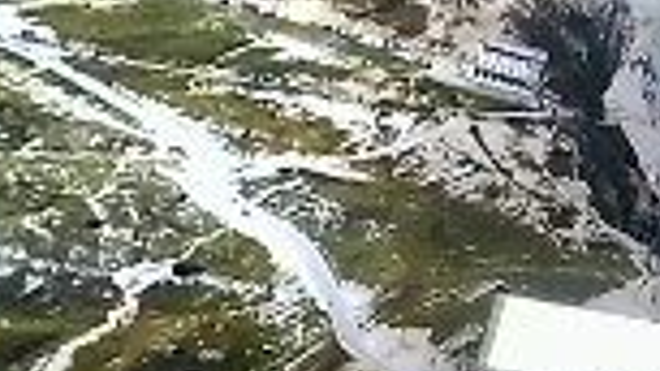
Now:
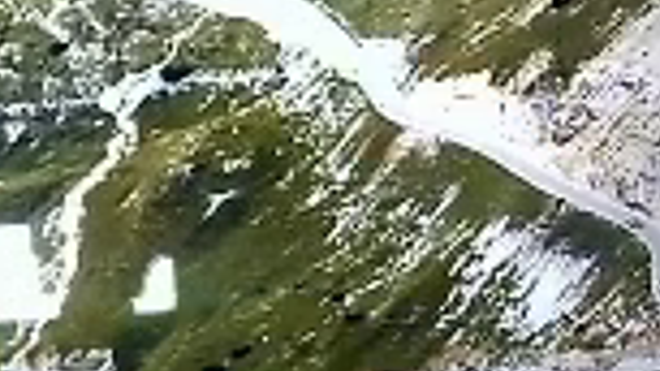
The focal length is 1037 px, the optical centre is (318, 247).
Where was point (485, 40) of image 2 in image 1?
[436, 306]
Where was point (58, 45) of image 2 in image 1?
[94, 221]
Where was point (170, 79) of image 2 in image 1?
[179, 273]
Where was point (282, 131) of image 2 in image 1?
[256, 337]
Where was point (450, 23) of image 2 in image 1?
[414, 286]
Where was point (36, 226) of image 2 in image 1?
[25, 366]
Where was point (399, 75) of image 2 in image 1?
[362, 316]
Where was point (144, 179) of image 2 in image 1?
[131, 348]
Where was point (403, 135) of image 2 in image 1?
[350, 364]
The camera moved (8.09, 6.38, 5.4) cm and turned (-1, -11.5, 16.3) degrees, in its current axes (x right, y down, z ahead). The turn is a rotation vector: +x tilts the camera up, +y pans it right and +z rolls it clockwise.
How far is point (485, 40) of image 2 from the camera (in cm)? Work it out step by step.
Same point in image 1: (436, 306)
Lens distortion: small
Without the rotation = (436, 306) rotated by (1, 11.5, -16.3) degrees = (662, 223)
Shift in y = 223 − 40 = 183 px
Pixels from centre = 223 − 247 = -24 px
Depth = (focal length × move down − pixels from centre × move ahead) / shift = (1037 × 6.38 − (-24) × 5.4) / 183 = (6616.06 − (-129.6)) / 183 = 6745.66 / 183 = 36.9 cm
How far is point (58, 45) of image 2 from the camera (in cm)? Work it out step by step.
Same point in image 1: (94, 221)
Lens distortion: small
Without the rotation = (94, 221) rotated by (1, 11.5, -16.3) degrees = (302, 237)
Shift in x = 302 − 58 = 244 px
Pixels from centre = 302 − 318 = -16 px
Depth = (focal length × move right − pixels from centre × move ahead) / shift = (1037 × 8.09 − (-16) × 5.4) / 244 = (8389.33 − (-86.4)) / 244 = 8475.73 / 244 = 34.7 cm
